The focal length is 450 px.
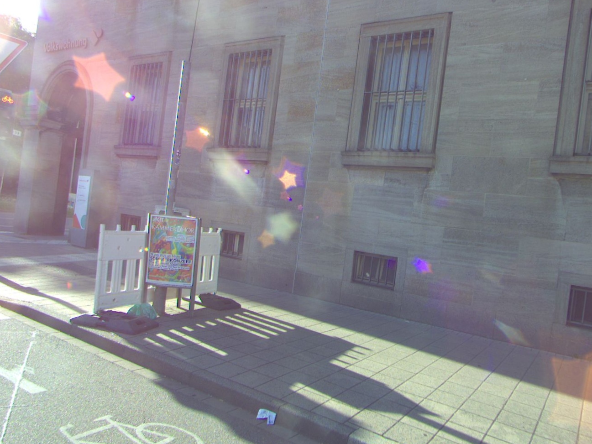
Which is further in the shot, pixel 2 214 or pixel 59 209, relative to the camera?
pixel 2 214

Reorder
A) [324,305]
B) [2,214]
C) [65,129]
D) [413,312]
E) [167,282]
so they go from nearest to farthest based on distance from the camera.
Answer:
1. [167,282]
2. [413,312]
3. [324,305]
4. [65,129]
5. [2,214]

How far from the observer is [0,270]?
8.62 m

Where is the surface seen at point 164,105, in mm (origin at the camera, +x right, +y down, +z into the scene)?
(-3064, -2634, 10959)

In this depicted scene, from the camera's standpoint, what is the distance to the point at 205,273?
23.0 ft

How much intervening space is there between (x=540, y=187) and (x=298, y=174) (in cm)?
419

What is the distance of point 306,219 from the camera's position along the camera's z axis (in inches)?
328

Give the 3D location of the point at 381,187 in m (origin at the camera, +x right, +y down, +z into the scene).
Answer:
(1.45, -0.56, 7.51)

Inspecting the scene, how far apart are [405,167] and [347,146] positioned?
1.19m

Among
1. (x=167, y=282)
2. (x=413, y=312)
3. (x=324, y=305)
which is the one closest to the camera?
(x=167, y=282)

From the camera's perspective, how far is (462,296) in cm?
656

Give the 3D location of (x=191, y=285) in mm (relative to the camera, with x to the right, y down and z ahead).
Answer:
(-1347, 798, 5961)

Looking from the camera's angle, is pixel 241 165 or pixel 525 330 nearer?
pixel 525 330

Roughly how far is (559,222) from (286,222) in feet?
15.2

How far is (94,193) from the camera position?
466 inches

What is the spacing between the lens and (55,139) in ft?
48.3

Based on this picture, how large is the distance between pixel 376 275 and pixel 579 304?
3.09 meters

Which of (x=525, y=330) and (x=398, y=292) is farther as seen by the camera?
(x=398, y=292)

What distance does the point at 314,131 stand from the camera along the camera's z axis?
841 centimetres

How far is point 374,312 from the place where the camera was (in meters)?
7.36

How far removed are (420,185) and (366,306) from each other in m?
2.13

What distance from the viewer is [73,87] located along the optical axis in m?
14.5

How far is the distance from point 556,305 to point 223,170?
6704 millimetres
